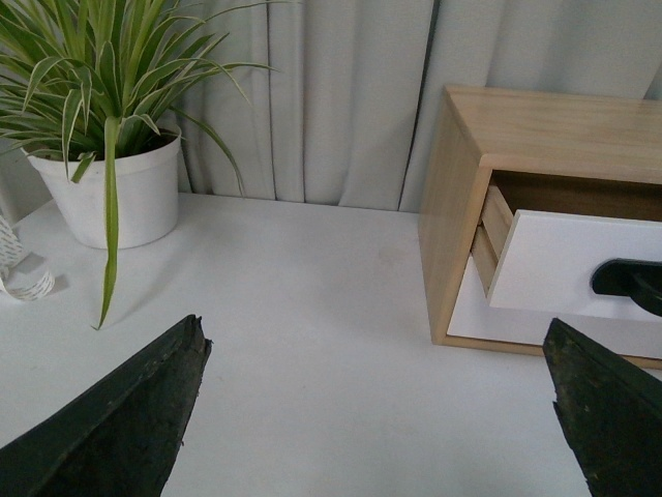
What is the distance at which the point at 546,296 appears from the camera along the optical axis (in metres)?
0.30

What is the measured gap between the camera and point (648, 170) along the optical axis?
310mm

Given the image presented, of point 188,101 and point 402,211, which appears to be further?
point 402,211

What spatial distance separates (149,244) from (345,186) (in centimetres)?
30.4

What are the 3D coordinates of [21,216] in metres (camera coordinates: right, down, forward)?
(-0.503, -0.060, 0.664)

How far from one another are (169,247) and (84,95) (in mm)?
255

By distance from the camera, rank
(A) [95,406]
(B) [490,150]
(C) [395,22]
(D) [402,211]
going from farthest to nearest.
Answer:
(D) [402,211], (C) [395,22], (B) [490,150], (A) [95,406]

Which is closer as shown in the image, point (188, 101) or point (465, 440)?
point (465, 440)

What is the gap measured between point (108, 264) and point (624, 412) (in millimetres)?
441

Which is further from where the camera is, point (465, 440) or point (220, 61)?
point (220, 61)

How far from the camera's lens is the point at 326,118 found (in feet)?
1.97

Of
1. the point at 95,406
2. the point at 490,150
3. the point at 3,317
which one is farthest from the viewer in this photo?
the point at 3,317

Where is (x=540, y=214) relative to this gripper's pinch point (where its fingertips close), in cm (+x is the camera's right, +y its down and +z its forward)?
(12.7, -4.4, 16.7)

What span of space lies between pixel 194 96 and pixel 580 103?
51.0cm

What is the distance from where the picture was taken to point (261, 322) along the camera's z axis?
1.493 feet

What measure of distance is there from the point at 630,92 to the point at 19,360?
30.05 inches

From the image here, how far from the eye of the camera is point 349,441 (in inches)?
13.50

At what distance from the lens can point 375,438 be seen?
13.65 inches

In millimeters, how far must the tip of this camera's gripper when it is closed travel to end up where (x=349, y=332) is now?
353

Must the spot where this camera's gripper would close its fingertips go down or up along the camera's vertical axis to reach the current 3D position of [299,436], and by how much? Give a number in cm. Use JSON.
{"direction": "down", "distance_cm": 13.4}

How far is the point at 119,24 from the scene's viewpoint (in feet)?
1.42

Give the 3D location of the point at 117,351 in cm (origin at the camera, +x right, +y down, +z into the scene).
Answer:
(-21.3, 9.7, 40.9)

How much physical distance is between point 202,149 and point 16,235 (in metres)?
0.28

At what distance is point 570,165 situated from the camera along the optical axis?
315 millimetres

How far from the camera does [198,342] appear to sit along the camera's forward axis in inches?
3.70

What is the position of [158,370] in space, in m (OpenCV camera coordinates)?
(-0.032, 0.022, 0.077)

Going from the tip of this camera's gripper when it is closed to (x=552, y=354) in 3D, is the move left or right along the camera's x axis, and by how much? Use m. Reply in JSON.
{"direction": "right", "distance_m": 0.041}
